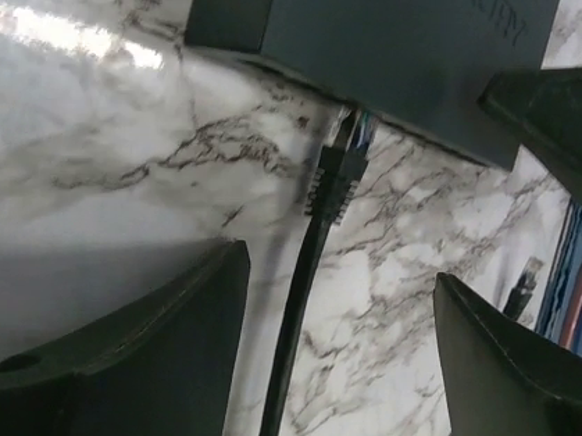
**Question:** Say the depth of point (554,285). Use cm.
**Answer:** 41.1 cm.

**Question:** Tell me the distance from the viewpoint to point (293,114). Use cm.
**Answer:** 15.8 cm.

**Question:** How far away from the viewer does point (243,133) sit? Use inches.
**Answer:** 5.8 in.

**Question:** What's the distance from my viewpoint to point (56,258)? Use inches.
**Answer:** 4.7 in.

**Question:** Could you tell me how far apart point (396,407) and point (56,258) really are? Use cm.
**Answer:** 19.2 cm.

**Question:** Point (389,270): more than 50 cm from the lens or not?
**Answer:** No.

